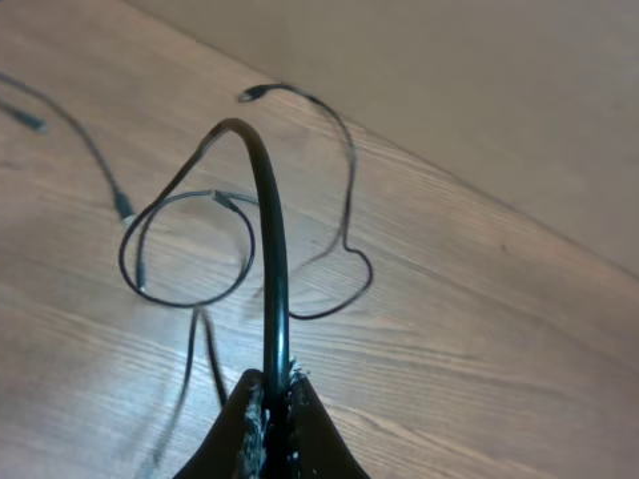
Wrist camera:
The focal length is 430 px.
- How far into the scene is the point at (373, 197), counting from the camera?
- 0.620 m
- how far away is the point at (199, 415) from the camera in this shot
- 0.453 m
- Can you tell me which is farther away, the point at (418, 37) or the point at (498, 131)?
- the point at (498, 131)
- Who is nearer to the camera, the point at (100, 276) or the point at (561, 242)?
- the point at (100, 276)
